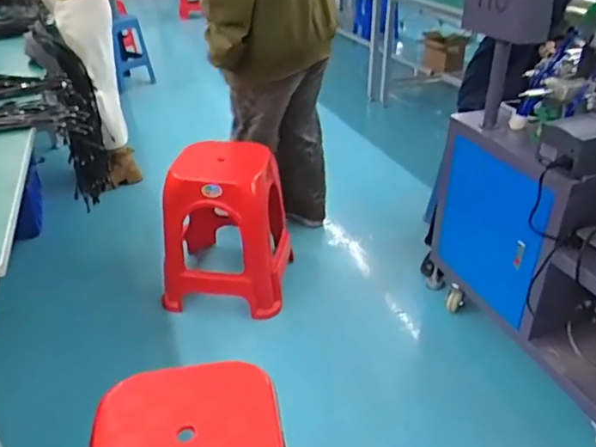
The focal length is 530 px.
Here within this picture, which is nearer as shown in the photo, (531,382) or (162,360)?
(531,382)

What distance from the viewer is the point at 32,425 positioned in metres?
1.559

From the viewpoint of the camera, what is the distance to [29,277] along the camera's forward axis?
1817 millimetres

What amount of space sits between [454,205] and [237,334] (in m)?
0.897

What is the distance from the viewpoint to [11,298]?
176.0cm

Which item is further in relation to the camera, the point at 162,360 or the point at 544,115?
the point at 162,360

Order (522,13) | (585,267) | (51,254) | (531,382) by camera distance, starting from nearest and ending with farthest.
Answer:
(585,267), (522,13), (531,382), (51,254)

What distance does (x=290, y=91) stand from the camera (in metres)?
2.079

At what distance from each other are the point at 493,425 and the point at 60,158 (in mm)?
1883

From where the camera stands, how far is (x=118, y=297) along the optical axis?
193.4 cm

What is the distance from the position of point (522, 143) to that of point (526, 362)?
628 mm

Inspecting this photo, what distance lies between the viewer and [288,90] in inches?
80.34

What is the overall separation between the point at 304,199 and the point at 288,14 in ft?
2.677

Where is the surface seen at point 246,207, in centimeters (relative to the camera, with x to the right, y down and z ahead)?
(-16.4, -5.1, 169.7)

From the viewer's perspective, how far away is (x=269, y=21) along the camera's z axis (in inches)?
67.99

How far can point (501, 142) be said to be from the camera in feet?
5.097

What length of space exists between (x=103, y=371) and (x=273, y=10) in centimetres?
128.5

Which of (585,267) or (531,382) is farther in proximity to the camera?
(531,382)

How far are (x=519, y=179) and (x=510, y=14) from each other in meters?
0.428

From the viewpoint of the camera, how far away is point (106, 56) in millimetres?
2674

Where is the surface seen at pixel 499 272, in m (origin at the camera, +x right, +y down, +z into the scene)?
(0.608, 0.149, 1.574)

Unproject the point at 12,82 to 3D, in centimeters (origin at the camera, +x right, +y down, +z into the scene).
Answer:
(-79.6, -39.2, 151.6)

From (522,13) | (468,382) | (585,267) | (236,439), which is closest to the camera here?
(236,439)
